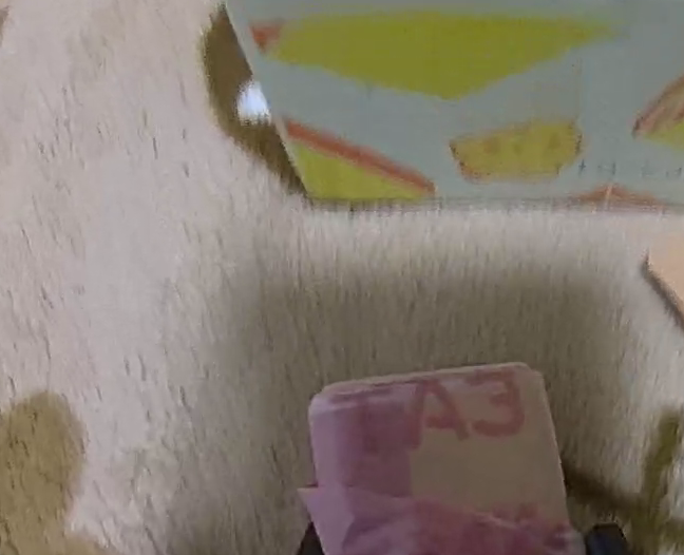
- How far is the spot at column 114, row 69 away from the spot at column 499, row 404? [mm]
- 175 mm
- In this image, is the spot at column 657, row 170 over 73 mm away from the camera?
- yes
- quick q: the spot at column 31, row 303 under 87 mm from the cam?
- no
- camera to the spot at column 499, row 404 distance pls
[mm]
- 108 mm
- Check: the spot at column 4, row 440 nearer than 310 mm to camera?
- yes
